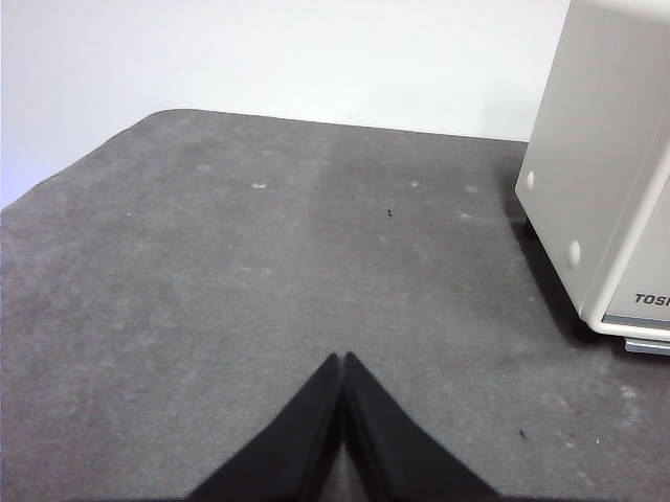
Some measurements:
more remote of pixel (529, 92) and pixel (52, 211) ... pixel (529, 92)
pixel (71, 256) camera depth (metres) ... 0.37
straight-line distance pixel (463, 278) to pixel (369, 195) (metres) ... 0.16
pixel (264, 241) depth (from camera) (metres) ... 0.41
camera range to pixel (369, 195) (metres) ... 0.51
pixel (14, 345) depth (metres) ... 0.29
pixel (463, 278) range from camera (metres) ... 0.38
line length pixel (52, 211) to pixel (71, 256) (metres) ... 0.08
